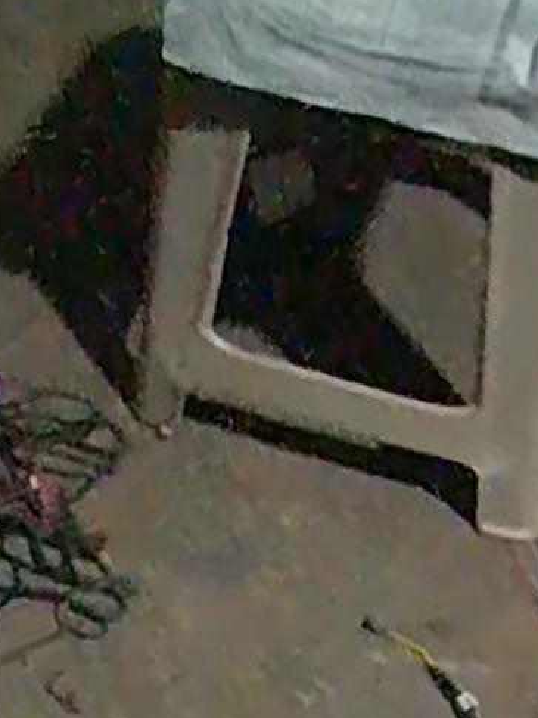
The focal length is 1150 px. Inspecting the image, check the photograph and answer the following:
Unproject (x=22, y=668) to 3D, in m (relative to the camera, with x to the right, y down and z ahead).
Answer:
(-0.191, 0.240, 0.877)

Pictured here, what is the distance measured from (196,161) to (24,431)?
0.953ft

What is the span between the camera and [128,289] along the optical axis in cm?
94.5

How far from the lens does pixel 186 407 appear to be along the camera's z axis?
0.96 meters

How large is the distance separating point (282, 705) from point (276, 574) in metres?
0.10

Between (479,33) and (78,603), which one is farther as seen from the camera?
(78,603)

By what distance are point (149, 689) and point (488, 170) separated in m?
0.46

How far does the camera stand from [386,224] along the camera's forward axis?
31.39 inches

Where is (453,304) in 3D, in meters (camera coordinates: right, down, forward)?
(0.131, -0.038, 0.828)

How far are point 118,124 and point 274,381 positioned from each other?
0.23m

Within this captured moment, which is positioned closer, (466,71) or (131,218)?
(466,71)

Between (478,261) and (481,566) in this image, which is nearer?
(478,261)

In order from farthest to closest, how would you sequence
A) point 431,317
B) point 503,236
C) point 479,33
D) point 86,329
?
point 86,329, point 431,317, point 503,236, point 479,33

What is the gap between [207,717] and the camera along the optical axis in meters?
0.86

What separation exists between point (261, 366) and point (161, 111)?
22.2 cm

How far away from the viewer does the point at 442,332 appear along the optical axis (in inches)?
33.36

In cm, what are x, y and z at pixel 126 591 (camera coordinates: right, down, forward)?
(-11.4, 18.7, 91.2)

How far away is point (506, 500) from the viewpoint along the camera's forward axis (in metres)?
0.91

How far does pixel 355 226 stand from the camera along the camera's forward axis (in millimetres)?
809

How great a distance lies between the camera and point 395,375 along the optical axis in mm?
887

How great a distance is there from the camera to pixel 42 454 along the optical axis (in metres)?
0.96

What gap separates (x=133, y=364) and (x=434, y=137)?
36.1 centimetres

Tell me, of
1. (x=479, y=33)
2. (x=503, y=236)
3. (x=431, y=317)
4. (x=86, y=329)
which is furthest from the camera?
(x=86, y=329)
